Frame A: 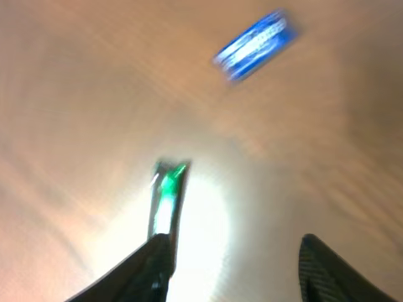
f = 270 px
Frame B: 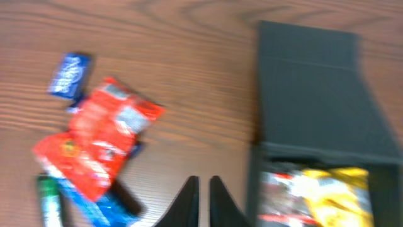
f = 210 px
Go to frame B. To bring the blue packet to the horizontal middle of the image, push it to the right.
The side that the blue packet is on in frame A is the right.
